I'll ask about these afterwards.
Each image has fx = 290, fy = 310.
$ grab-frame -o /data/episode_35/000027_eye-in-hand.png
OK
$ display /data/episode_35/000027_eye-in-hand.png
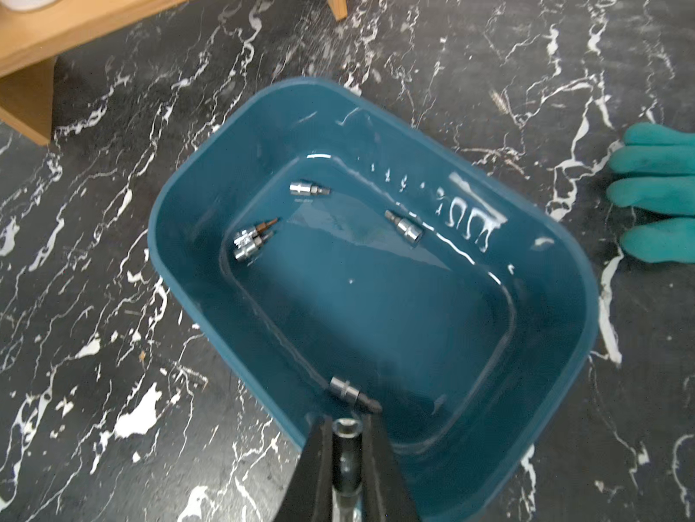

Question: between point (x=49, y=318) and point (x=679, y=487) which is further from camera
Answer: point (x=49, y=318)

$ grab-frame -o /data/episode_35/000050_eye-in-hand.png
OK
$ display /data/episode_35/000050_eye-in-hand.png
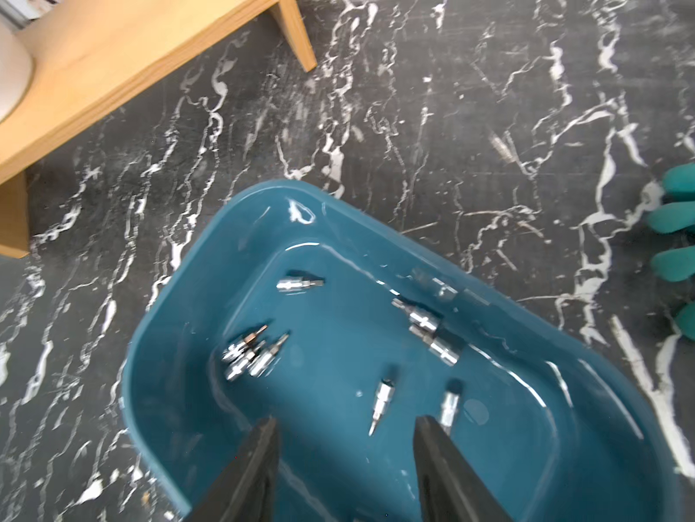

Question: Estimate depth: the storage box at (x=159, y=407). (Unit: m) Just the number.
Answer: 0.175

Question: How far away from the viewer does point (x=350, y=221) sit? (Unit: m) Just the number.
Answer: 0.167

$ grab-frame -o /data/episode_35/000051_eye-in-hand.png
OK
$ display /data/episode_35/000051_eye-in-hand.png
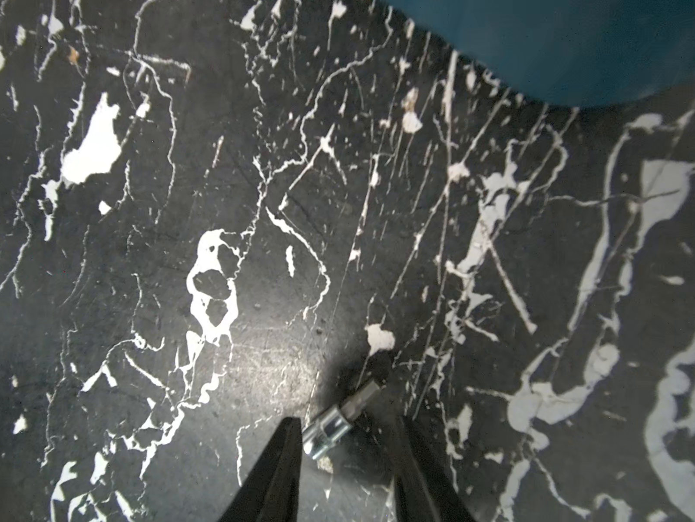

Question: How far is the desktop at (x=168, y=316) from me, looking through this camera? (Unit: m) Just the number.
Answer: 0.125

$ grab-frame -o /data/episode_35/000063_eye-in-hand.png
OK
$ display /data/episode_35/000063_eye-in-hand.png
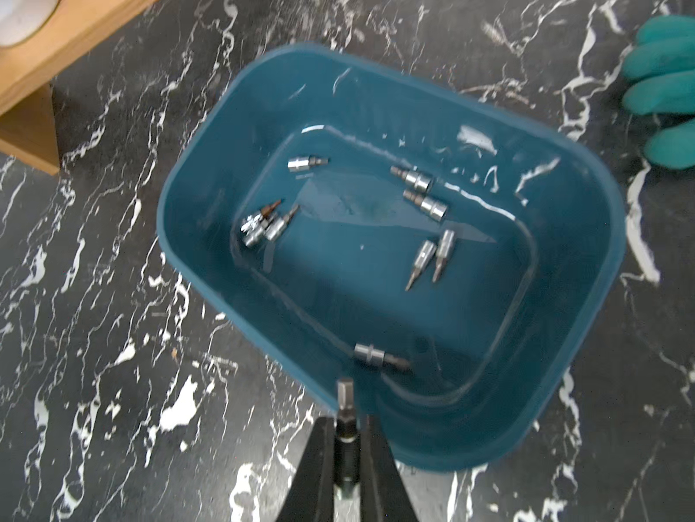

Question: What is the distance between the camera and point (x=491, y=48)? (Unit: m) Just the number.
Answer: 0.240

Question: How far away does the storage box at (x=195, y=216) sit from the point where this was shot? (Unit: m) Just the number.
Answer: 0.218

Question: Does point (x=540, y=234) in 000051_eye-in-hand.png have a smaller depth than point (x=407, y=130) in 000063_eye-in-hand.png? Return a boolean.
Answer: True

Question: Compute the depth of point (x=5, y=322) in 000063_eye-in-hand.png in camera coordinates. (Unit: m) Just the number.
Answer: 0.303

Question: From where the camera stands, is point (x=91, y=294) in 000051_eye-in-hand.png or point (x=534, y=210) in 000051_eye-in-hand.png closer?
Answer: point (x=534, y=210) in 000051_eye-in-hand.png

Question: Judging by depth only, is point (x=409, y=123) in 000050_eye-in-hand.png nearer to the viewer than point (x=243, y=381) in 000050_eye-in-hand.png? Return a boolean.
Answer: False

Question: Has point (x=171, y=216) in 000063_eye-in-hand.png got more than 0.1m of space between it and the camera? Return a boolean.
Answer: True

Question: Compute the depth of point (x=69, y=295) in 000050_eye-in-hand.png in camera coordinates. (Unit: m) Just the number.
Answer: 0.284

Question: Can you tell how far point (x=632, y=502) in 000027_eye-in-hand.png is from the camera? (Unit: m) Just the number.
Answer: 0.163

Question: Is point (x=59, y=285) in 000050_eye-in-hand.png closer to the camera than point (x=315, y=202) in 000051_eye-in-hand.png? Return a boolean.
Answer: False

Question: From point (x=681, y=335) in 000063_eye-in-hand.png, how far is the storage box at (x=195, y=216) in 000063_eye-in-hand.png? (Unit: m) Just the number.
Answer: 0.315

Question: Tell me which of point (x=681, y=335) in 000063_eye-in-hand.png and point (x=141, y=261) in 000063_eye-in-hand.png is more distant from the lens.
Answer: point (x=141, y=261) in 000063_eye-in-hand.png

